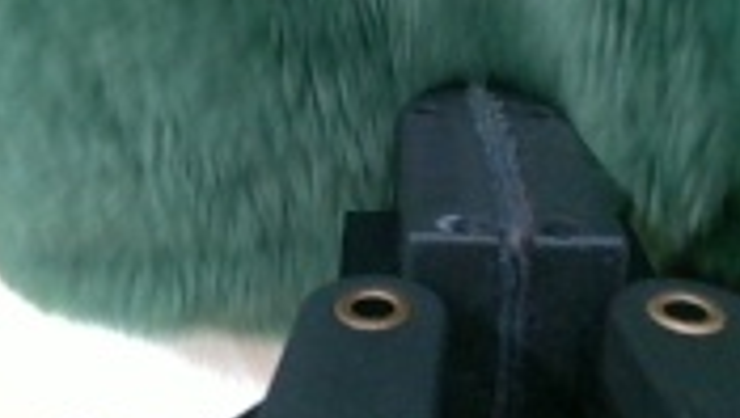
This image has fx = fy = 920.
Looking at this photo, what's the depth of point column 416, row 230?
7.6 cm
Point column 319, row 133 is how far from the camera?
9.2 cm
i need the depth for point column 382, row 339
6.8 cm
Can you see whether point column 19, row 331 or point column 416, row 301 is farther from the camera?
Point column 19, row 331
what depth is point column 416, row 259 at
7.6 cm
